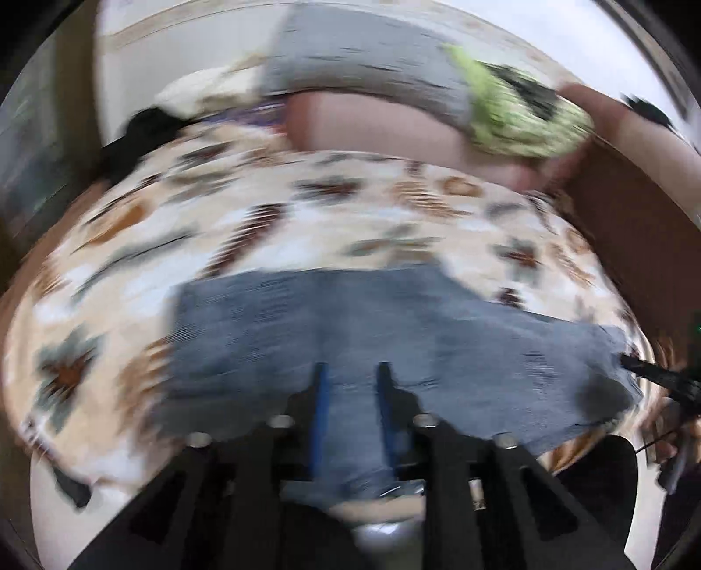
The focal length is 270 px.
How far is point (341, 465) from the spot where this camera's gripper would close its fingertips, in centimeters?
10.8

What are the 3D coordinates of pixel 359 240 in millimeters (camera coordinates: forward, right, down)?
(384, 14, -88)

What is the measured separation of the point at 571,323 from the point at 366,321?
0.358 metres

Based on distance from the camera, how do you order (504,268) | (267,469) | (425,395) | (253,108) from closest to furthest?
1. (267,469)
2. (425,395)
3. (504,268)
4. (253,108)

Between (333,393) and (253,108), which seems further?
(253,108)

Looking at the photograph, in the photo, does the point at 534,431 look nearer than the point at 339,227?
Yes

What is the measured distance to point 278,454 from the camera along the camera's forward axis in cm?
6.5

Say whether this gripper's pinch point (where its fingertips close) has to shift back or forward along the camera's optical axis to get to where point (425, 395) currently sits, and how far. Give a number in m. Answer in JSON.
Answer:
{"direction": "forward", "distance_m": 0.100}

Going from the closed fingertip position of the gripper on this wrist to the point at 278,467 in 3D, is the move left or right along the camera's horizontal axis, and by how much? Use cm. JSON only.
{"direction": "left", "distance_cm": 1.9}

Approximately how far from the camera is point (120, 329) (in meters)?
0.223

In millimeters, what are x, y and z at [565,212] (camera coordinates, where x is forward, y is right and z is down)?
(599, 669, -276)

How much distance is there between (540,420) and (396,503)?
18.7 cm

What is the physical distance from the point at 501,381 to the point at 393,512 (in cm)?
17.7

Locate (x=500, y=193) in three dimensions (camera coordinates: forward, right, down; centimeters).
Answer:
(63.3, 42.9, -30.8)

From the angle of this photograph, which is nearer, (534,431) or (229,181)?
(534,431)

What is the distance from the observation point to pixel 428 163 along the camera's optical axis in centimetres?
65.6

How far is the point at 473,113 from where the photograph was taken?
0.527 meters

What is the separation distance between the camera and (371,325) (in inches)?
9.81

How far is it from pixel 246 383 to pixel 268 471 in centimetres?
17.2

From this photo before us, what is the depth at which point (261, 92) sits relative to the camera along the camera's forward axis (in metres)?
0.513

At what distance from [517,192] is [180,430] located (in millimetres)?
985

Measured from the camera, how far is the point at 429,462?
62mm

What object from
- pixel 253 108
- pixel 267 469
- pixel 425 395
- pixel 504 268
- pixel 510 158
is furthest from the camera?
pixel 510 158

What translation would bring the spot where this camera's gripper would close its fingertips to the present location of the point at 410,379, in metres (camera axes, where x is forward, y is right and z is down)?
(0.104, 0.056, 0.036)

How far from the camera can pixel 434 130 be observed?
1.949 ft

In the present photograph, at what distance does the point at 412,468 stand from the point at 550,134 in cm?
87.5

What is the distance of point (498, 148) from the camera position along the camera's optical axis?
0.556 meters
